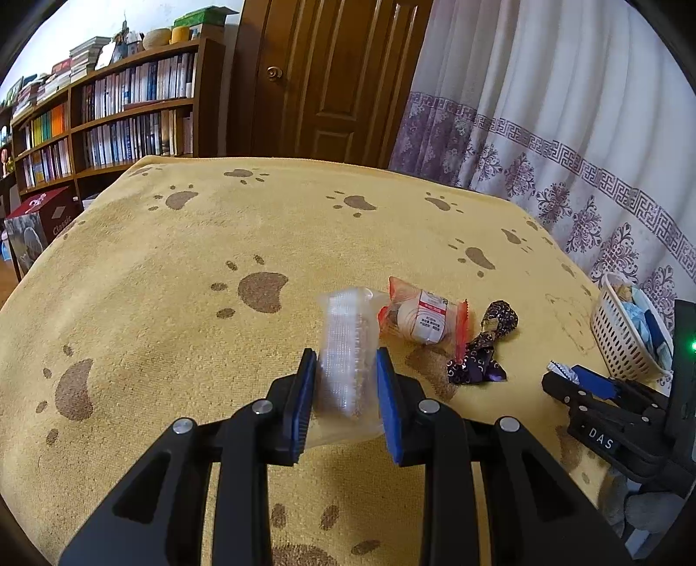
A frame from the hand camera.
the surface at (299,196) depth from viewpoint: 320 millimetres
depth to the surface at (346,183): 374 millimetres
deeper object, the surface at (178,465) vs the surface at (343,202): the surface at (343,202)
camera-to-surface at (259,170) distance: 358 millimetres
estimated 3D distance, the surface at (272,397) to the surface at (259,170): 361 millimetres
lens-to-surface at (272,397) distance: 85 millimetres
